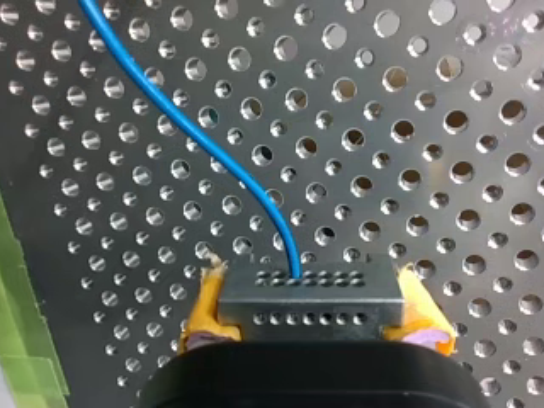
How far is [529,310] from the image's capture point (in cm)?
20.9

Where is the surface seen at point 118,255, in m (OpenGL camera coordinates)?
(-0.077, -0.026, -0.260)

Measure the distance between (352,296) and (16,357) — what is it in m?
0.264

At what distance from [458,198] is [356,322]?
0.363 feet

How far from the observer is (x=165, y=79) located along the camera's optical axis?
223 millimetres

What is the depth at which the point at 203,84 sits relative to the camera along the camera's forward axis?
21.9 cm

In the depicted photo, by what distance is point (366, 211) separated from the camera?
8.48 inches

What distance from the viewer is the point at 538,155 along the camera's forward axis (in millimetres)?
189

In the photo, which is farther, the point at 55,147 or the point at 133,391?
the point at 133,391

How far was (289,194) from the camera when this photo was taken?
22.3 centimetres

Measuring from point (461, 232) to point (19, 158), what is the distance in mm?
210

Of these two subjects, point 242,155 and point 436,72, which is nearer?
point 436,72

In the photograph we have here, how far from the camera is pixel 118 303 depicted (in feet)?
0.886

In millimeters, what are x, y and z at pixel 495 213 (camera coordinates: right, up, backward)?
(89, -4, -200)

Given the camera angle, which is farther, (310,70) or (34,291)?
(34,291)

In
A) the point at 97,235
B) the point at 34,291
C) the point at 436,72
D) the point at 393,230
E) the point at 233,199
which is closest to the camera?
the point at 436,72

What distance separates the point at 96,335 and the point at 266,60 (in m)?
0.175

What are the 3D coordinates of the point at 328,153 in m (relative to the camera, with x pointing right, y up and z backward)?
(0.024, 0.021, -0.212)

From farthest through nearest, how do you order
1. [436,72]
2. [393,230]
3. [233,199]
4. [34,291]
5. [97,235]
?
[34,291]
[97,235]
[233,199]
[393,230]
[436,72]

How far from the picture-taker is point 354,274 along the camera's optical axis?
120 millimetres

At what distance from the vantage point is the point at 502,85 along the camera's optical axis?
185 millimetres

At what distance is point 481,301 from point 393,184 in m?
0.065

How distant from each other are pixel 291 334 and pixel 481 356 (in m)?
0.144
